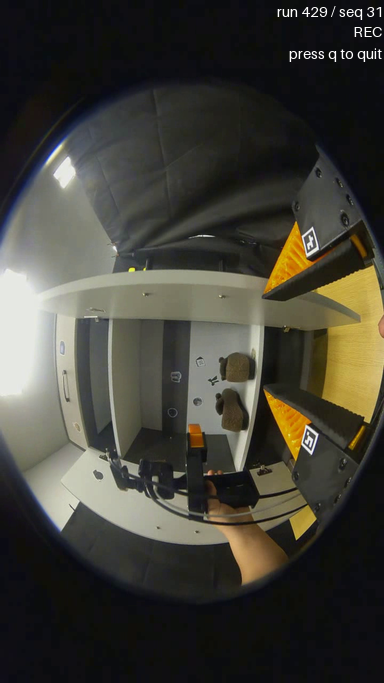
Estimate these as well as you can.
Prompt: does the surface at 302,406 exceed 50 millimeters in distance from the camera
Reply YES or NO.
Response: YES

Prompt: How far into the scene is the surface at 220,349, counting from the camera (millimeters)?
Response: 724

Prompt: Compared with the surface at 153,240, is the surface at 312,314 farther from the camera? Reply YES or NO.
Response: NO

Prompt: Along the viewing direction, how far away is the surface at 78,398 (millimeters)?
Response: 438

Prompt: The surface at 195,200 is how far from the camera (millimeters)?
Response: 716

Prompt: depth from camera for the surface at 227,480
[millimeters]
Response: 212

